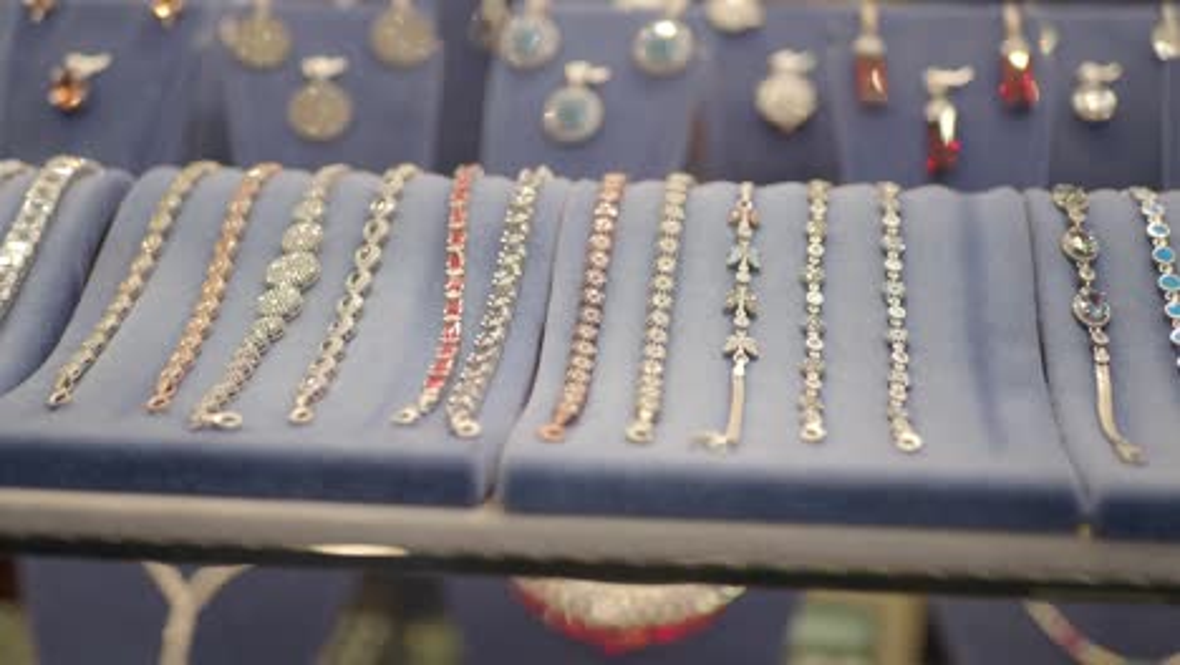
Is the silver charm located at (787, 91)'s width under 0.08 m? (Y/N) Y.
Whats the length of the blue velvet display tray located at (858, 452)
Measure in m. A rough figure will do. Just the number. 0.26
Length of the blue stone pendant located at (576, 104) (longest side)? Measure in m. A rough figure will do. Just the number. 0.05
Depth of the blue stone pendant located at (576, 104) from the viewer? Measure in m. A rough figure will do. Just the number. 1.21
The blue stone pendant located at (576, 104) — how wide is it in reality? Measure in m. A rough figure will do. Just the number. 0.03
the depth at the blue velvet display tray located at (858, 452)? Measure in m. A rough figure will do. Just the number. 0.93
